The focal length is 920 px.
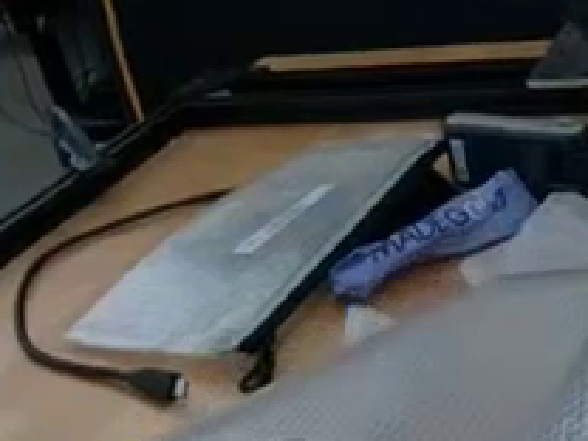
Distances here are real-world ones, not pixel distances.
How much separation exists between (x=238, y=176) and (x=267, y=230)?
0.150m

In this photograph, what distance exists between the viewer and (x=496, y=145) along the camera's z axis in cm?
53.2

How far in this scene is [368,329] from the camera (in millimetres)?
440

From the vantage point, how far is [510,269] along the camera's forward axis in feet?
1.484

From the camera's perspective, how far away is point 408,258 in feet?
1.569

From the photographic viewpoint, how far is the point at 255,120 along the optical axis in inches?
30.05

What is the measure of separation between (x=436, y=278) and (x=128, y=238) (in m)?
0.221

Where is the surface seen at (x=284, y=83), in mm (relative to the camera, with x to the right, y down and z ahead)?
(-3, -112, 795)

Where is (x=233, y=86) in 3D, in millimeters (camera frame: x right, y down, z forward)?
(-45, -110, 807)

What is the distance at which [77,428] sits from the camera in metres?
0.430

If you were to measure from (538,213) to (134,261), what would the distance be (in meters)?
0.243

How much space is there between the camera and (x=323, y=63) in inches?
34.26

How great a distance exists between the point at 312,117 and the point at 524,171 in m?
0.254

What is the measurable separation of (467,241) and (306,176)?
0.443ft

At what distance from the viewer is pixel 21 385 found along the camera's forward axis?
476mm

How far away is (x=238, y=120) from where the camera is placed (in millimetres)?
770

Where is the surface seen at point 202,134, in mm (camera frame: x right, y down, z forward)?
(-67, -66, 769)

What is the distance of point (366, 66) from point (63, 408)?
445 mm
